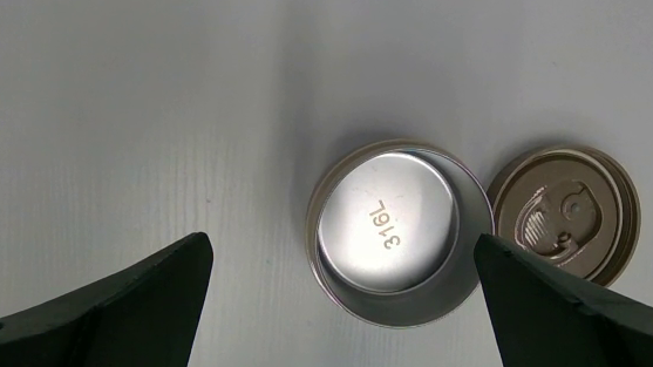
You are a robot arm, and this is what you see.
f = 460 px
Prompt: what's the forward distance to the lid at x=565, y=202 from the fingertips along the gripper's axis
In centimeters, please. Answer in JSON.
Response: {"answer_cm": 12.4}

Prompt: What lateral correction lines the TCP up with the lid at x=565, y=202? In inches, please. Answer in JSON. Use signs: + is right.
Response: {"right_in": 6.1}

